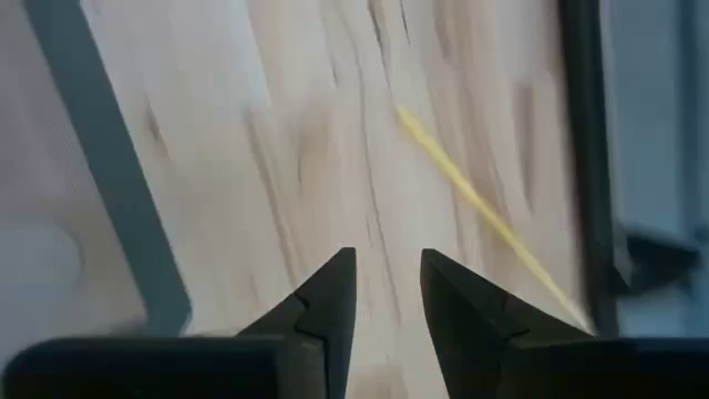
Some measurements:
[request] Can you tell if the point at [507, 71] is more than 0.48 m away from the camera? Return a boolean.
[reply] False
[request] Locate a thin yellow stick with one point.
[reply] [486, 216]
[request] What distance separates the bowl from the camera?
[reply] I can't find the bowl in this picture.
